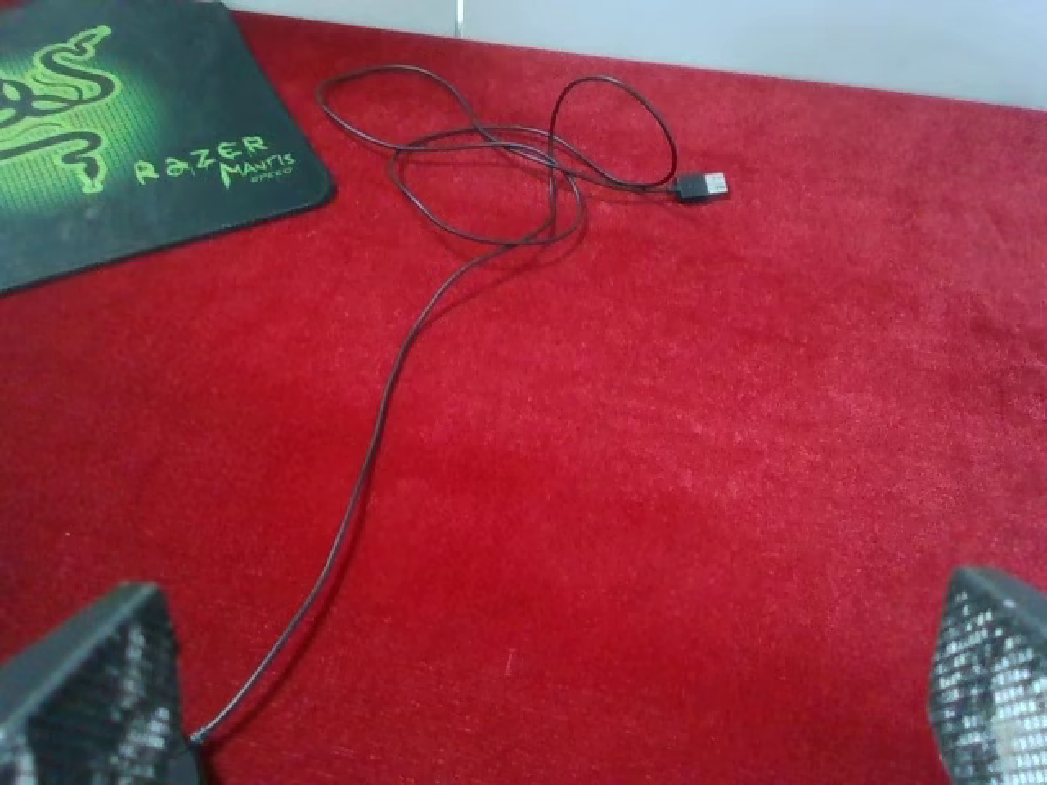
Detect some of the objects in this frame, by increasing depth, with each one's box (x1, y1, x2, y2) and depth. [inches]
1. black green mouse pad: [0, 0, 332, 291]; 22.1 in
2. black usb cable: [190, 65, 728, 746]; 22.7 in

